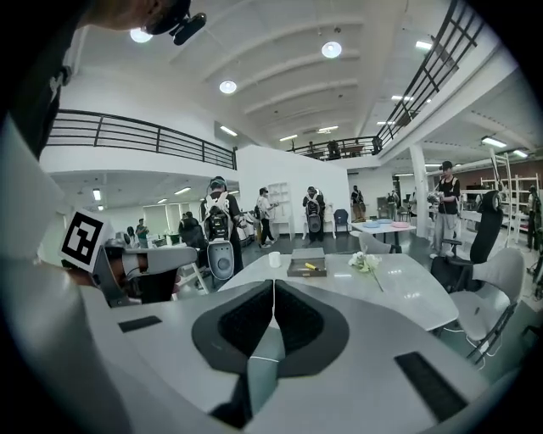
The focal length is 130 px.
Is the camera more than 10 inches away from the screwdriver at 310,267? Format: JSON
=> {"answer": true}
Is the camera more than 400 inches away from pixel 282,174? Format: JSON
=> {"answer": false}
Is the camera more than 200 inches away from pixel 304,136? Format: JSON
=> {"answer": true}
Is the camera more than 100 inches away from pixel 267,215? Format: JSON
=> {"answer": true}
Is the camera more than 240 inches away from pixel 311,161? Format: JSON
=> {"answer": false}
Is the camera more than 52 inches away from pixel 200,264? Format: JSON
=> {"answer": true}
